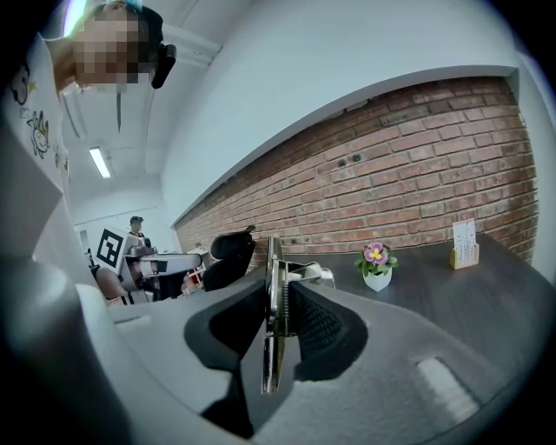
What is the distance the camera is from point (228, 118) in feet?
2.479

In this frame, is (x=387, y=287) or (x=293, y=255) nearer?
(x=387, y=287)

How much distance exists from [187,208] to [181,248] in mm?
2356

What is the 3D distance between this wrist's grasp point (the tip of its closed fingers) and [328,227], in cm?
61.0

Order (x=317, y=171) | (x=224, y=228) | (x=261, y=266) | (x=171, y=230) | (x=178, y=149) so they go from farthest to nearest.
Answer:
(x=171, y=230)
(x=178, y=149)
(x=224, y=228)
(x=261, y=266)
(x=317, y=171)

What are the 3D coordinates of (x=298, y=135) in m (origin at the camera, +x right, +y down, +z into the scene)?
(0.108, -0.453, 0.638)

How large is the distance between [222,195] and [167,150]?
2.348m

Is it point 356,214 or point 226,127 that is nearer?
point 356,214

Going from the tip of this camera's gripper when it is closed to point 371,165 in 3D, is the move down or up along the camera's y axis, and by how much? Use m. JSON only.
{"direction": "up", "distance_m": 0.283}

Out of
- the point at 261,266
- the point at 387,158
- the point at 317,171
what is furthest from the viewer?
the point at 261,266

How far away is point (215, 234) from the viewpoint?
1477 mm

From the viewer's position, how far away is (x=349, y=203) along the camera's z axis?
57.1cm

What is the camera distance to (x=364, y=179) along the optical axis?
0.508m

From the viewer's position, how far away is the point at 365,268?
319 millimetres

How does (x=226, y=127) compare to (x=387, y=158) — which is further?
(x=226, y=127)

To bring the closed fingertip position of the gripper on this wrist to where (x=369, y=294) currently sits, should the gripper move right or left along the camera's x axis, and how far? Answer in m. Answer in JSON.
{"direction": "right", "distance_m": 0.277}

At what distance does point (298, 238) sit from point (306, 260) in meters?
0.142

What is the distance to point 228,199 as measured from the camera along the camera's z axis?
115.1 centimetres

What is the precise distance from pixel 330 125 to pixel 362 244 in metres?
0.591

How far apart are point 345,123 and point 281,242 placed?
76.2 cm

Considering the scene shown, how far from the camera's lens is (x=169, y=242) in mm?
3092

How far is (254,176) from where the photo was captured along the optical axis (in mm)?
897

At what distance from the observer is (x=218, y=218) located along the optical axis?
53.44 inches

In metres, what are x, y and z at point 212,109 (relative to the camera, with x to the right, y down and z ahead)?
(-0.560, -0.929, 0.864)

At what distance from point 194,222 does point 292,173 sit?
1.899m

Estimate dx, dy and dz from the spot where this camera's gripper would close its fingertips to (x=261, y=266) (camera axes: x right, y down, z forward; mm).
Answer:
(-94, 236, 676)

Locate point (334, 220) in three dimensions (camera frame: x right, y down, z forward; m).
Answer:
(0.281, 0.005, 0.629)
